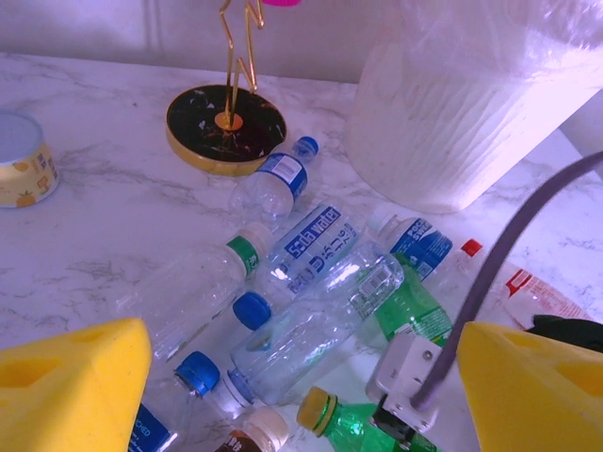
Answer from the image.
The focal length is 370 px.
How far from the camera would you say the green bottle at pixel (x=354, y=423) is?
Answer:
Looking through the camera, the green bottle at pixel (x=354, y=423) is about 0.265m away.
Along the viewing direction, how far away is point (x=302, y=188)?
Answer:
By my estimate, point (x=302, y=188) is 0.419m from the camera.
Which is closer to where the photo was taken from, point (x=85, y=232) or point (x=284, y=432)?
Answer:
Of the two, point (x=85, y=232) and point (x=284, y=432), the one nearest the camera is point (x=284, y=432).
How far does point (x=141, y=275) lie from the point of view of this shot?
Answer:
Seen from the camera, point (x=141, y=275) lies at a depth of 0.350m.
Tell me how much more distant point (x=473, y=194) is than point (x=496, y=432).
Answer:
Relative to point (x=496, y=432), point (x=473, y=194) is further back by 0.395m.
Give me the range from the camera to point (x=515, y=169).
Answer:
The camera depth at point (x=515, y=169) is 0.607m.
